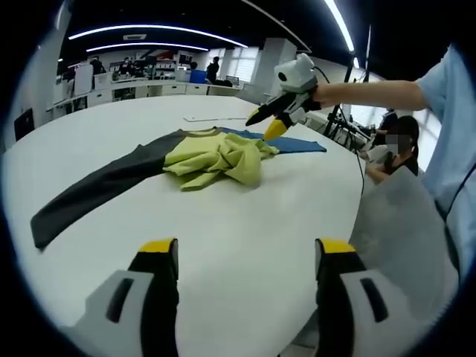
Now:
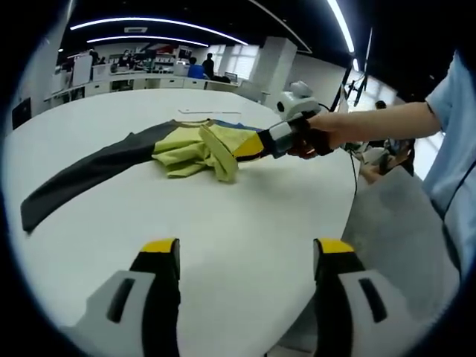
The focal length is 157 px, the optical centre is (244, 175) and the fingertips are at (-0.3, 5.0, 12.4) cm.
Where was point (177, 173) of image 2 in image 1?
[192, 184]
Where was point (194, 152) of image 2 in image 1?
[205, 161]
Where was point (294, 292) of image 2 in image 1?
[301, 293]
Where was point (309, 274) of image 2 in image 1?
[311, 274]
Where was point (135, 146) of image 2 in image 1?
[145, 159]
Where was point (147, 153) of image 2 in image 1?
[158, 166]
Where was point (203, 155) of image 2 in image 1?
[214, 163]
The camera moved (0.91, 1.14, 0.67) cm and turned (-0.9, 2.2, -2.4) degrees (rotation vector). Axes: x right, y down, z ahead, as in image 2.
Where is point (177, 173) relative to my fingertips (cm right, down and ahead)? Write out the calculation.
Match in image 1: (192, 184)
Lens distortion: small
Corrected for the turn = (192, 184) rotated by (0.9, -2.2, 2.4) degrees = (185, 179)
Disparity in x = 185 - 177 = 8 px, too small to triangulate
Depth by eye ≈ 23.3 cm
Right of the camera ≈ -10.6 cm
Down from the camera ≈ -0.2 cm
Offset = (right, down, depth) - fingertips = (-10.6, -0.2, 23.3) - (-0.3, 5.0, 12.4) = (-10.3, -5.2, 10.9) cm
Between the fingers? no
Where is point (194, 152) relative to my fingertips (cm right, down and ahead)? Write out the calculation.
Match in image 1: (205, 161)
Lens distortion: small
Corrected for the turn = (205, 161) rotated by (0.9, -2.2, 2.4) degrees = (199, 157)
Disparity in x = 199 - 194 = 5 px, too small to triangulate
Depth by eye ≈ 24.9 cm
Right of the camera ≈ -8.3 cm
Down from the camera ≈ -3.7 cm
Offset = (right, down, depth) - fingertips = (-8.3, -3.7, 24.9) - (-0.3, 5.0, 12.4) = (-8.0, -8.7, 12.5) cm
Between the fingers? no
